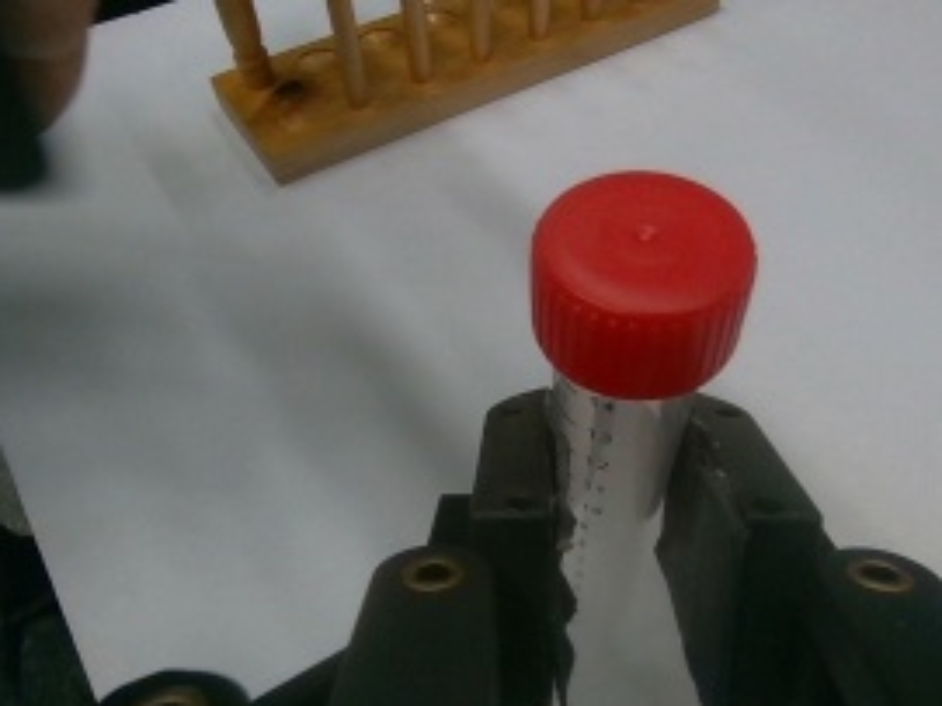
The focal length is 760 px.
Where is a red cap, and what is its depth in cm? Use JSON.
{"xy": [644, 241], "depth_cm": 5.7}
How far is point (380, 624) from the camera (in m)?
0.06
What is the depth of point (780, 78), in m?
0.35
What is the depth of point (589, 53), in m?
0.35
